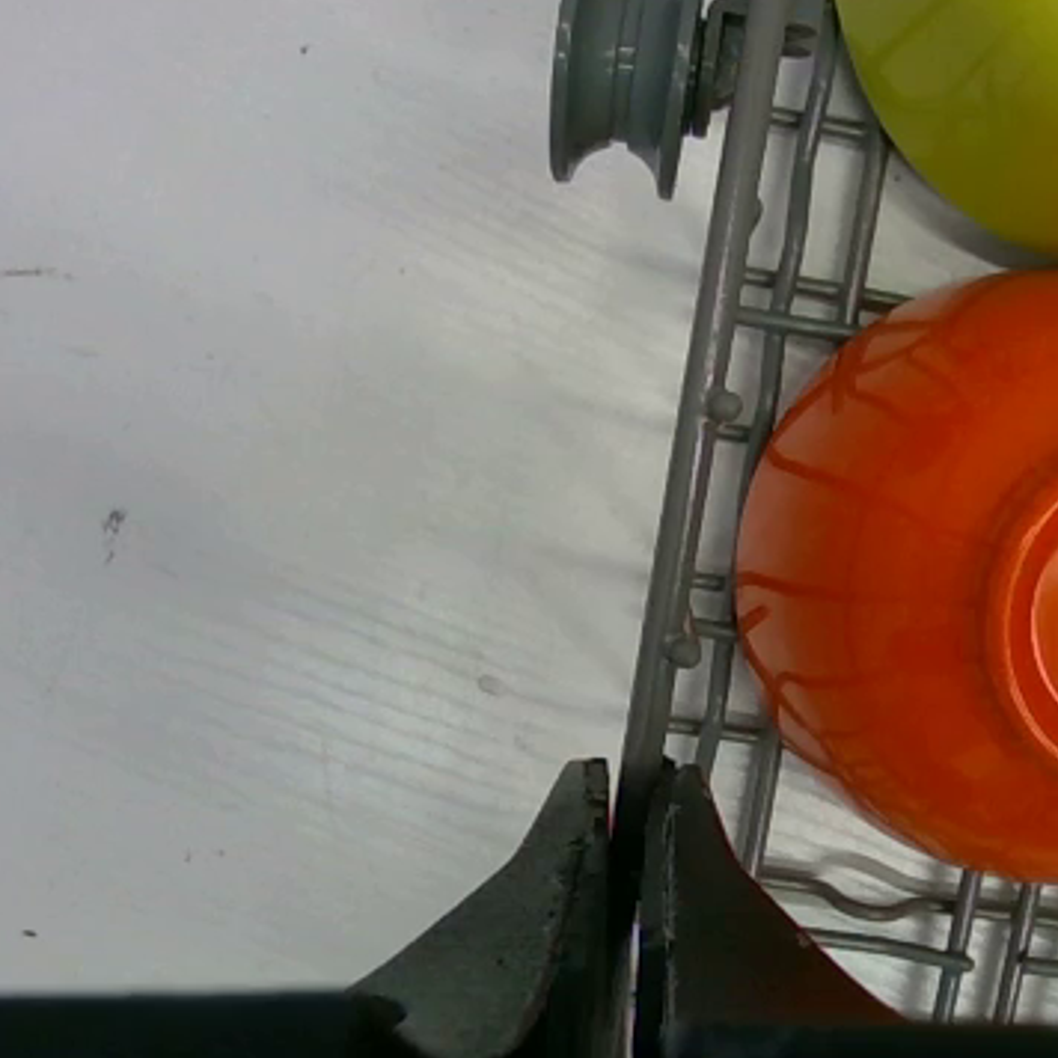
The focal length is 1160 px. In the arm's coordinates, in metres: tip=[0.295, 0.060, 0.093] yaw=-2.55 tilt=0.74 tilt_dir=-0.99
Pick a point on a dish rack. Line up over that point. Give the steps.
Dish rack: at (818, 167)
Spot straight below the gripper: (632, 845)
Offset right in the image: about 0.031 m
Offset up in the image: about 0.106 m
Image right, in the arm's axes = (cos(yaw), sin(yaw)) = (cos(-2.55), sin(-2.55)) = (-0.830, -0.558)
Image up, in the arm's axes = (-sin(yaw), cos(yaw)) = (0.558, -0.830)
Move = offset right * image right + offset up * image up = 0.031 * (-0.830, -0.558) + 0.106 * (0.558, -0.830) = (0.033, -0.105) m
New position = tip + move = (0.295, 0.060) + (0.033, -0.105) = (0.328, -0.045) m
Length of the move = sqrt(0.033^2 + (-0.105)^2) = 0.110 m
Already lined up (within 0.02 m)? 0.110 >= 0.02, so no
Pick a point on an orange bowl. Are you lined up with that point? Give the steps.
Orange bowl: at (1011, 509)
Spot straight below the gripper: (632, 845)
Offset right in the image: about 0.051 m
Offset up in the image: about 0.044 m
Image right, in the arm's axes = (cos(yaw), sin(yaw)) = (cos(-2.55), sin(-2.55)) = (-0.830, -0.558)
Image up, in the arm's axes = (-sin(yaw), cos(yaw)) = (0.558, -0.830)
Move = offset right * image right + offset up * image up = 0.051 * (-0.830, -0.558) + 0.044 * (0.558, -0.830) = (-0.018, -0.065) m
New position = tip + move = (0.295, 0.060) + (-0.018, -0.065) = (0.277, -0.005) m
Length of the move = sqrt((-0.018)^2 + (-0.065)^2) = 0.067 m
Lined up (within 0.02 m)? 0.067 >= 0.02, so no
